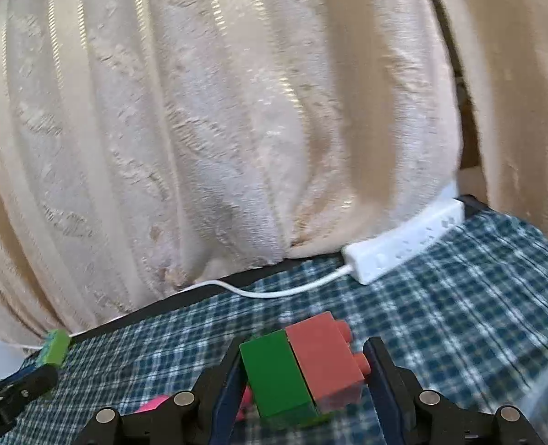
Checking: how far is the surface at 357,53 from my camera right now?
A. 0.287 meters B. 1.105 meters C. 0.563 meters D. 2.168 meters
A.
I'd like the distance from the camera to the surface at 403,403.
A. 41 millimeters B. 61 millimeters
B.
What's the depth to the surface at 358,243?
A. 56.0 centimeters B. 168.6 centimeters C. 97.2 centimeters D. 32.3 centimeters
D.
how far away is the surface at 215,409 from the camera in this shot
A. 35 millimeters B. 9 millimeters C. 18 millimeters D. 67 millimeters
D.
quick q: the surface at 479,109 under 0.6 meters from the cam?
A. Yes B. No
A.
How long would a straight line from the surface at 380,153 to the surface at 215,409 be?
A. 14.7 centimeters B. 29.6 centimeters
B.
